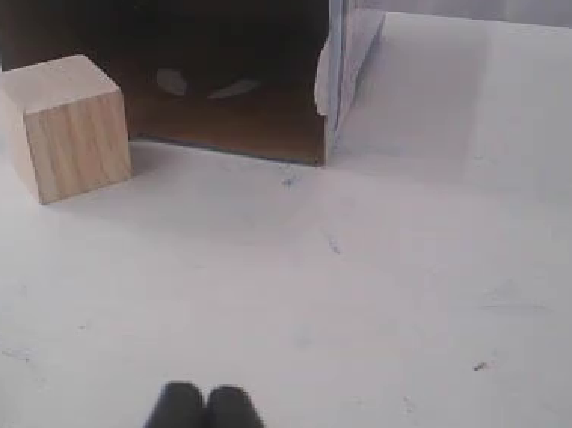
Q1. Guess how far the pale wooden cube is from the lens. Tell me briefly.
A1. Looks like 423 mm.

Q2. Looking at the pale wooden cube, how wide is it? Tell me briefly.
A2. Around 72 mm, I'd say.

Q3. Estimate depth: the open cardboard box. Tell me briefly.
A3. Around 446 mm.

